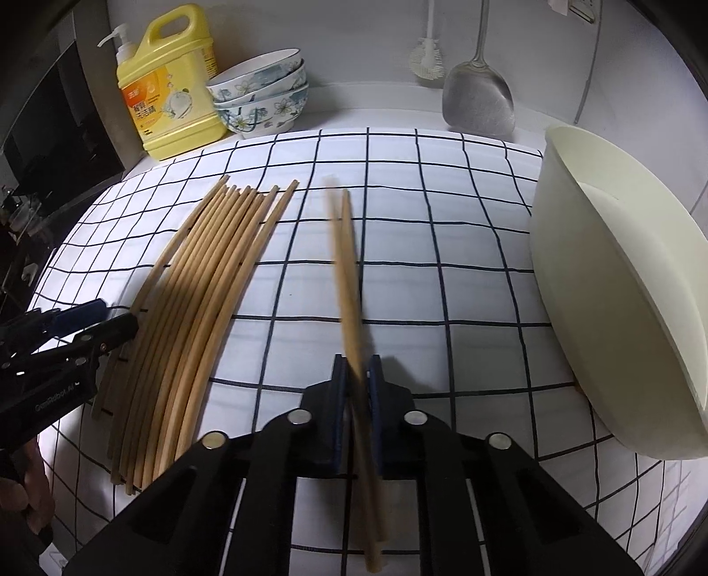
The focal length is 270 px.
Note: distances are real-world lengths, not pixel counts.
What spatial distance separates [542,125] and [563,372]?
40.7 centimetres

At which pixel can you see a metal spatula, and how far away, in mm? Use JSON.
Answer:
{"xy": [478, 102], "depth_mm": 225}

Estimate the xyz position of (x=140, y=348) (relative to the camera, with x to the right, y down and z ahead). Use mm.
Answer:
(-139, 30, 134)

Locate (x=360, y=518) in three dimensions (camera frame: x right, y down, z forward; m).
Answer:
(0.003, 0.094, 0.091)

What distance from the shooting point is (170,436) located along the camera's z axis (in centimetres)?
10.7

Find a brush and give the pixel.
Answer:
(427, 53)

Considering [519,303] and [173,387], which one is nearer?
[173,387]

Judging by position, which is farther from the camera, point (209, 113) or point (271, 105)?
point (209, 113)

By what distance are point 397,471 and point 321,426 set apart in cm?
2.7

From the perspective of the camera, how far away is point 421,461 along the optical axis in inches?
2.52

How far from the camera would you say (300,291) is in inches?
6.08

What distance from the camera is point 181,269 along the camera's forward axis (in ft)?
0.54

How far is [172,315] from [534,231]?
244 millimetres

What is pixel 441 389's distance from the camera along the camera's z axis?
122 mm

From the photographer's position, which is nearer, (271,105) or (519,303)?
(519,303)

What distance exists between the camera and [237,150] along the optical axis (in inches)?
9.32

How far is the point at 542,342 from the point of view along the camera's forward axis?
13.1 centimetres

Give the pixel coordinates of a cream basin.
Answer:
[619,288]

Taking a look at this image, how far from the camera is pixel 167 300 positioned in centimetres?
15.3

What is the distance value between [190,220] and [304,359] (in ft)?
0.53
